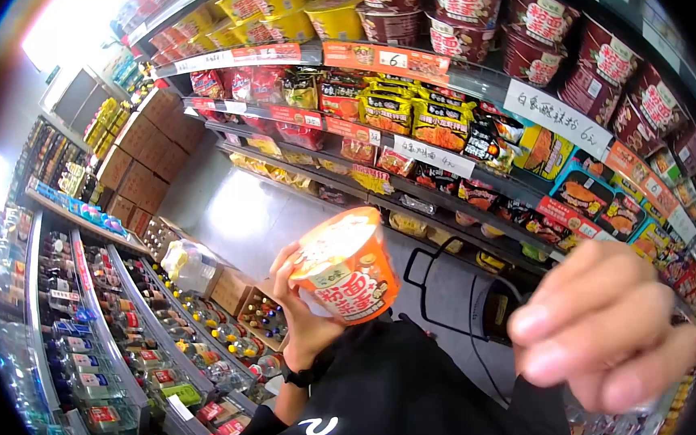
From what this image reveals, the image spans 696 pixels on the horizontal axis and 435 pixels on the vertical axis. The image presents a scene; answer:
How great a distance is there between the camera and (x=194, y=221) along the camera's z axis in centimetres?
208.5

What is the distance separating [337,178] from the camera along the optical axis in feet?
4.351

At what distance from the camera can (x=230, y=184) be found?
2.050m

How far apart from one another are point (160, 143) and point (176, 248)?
1.569 m

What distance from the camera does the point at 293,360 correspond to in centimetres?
32.5

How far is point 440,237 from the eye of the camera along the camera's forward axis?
122.2 centimetres

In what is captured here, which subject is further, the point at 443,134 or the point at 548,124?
the point at 443,134

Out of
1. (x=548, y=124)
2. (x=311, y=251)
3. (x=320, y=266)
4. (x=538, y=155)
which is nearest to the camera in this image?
(x=320, y=266)

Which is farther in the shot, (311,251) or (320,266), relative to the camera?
(311,251)

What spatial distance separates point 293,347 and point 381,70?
565 millimetres

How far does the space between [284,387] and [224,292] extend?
1252mm

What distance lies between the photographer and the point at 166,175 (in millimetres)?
2109

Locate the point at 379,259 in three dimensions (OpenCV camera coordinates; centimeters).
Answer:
(3.8, 5.0, 29.4)

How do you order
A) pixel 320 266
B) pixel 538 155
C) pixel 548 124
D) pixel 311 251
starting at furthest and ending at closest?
pixel 538 155
pixel 548 124
pixel 311 251
pixel 320 266

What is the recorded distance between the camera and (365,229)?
28.7 cm

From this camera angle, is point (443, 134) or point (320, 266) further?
point (443, 134)

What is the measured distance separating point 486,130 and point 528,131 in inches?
5.15

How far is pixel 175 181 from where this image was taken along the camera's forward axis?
84.58 inches

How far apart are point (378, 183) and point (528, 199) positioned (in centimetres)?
59.9

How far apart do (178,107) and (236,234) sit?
142.8cm

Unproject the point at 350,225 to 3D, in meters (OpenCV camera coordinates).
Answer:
(0.003, 0.011, 0.318)

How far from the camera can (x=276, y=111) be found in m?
0.887

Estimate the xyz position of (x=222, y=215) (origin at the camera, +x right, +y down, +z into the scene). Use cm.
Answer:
(-110.3, -2.4, 198.7)
